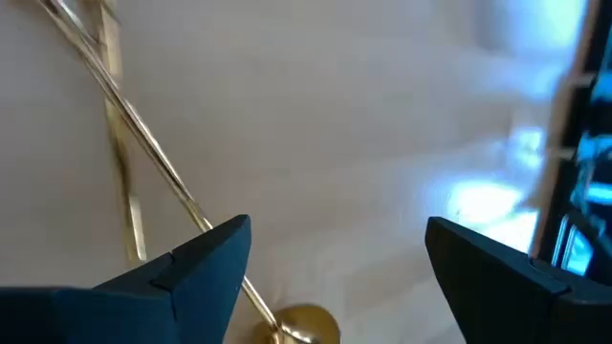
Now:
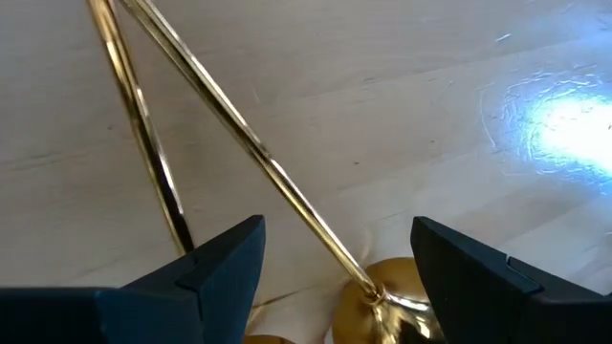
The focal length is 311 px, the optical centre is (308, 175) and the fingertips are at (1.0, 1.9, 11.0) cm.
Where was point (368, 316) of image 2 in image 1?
[270, 342]
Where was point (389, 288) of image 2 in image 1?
[288, 323]
